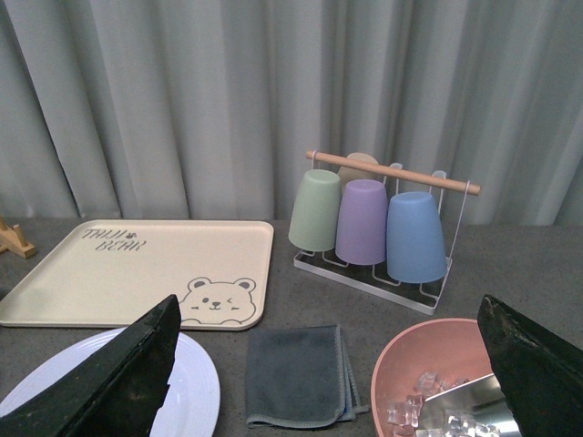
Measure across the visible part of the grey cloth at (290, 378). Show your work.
Physical span ≈ 12.4 cm
Endpoints: (245, 380), (353, 376)
Span in pixels = √((353 - 245)² + (380 - 376)²) = 108 px
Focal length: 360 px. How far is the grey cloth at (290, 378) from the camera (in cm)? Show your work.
Distance = focal length × physical span / span in pixels = 360 × 12.4 / 108 = 41.3 cm
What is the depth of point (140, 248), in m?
0.664
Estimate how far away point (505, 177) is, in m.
0.689
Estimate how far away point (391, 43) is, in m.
0.588
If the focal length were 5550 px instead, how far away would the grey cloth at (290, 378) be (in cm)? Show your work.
Distance = focal length × physical span / span in pixels = 5550 × 12.4 / 108 = 637.2 cm
